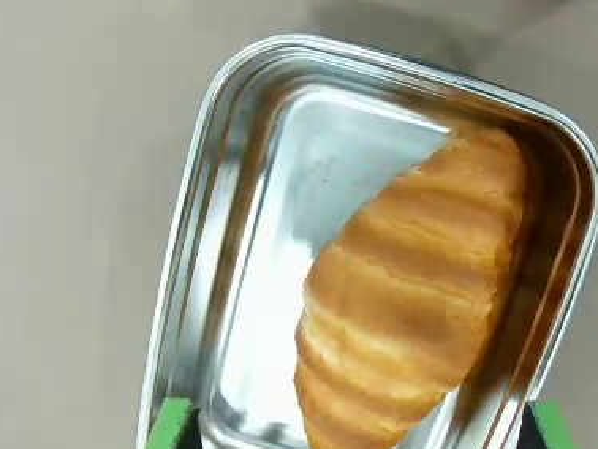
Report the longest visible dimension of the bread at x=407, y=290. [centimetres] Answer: Tip to tip, the bread at x=407, y=290 measures about 11.5 cm.
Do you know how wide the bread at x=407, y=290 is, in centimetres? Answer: In reality, the bread at x=407, y=290 is 6.4 cm wide.
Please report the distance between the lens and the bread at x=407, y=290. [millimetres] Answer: Seen from the camera, the bread at x=407, y=290 lies at a depth of 184 mm.
